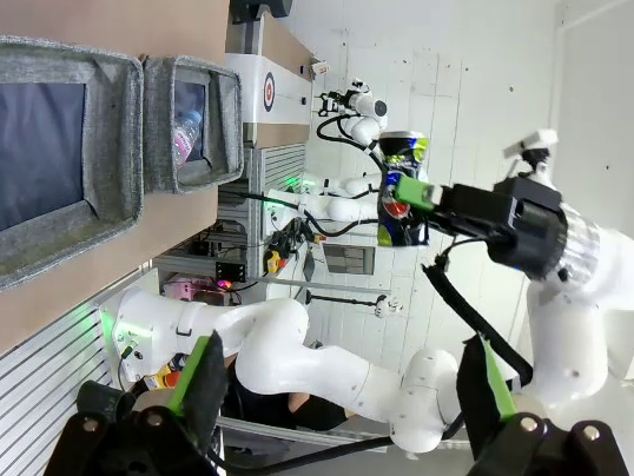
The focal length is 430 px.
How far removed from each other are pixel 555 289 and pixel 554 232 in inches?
3.58

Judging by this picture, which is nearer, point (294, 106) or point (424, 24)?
point (294, 106)

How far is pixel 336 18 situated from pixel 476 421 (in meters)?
3.51

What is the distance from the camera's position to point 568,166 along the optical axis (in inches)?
106.85

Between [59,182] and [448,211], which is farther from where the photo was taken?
[59,182]

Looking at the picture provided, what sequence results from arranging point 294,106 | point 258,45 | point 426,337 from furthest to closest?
point 426,337
point 294,106
point 258,45

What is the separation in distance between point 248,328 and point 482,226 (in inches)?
22.97

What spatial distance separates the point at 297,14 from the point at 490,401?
3603mm

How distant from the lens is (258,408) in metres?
2.43

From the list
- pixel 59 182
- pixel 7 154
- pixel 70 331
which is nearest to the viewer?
pixel 7 154

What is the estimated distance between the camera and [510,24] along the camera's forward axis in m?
2.84

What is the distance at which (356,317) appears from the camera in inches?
137.49

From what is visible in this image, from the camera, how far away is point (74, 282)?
51.4cm

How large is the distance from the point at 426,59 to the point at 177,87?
2.82m

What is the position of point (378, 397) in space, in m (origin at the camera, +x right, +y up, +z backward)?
(0.112, -0.292, -0.741)

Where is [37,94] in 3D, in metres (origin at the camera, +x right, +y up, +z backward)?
(-0.317, 0.162, -0.393)

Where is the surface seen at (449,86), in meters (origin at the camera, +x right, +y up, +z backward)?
(1.026, 1.177, -3.079)

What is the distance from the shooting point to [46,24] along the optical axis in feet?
1.26

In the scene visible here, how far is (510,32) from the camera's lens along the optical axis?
2.86 meters

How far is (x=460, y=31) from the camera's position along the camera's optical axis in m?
2.95

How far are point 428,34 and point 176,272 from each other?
99.59 inches

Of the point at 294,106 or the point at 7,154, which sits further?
the point at 294,106

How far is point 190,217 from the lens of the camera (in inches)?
33.98
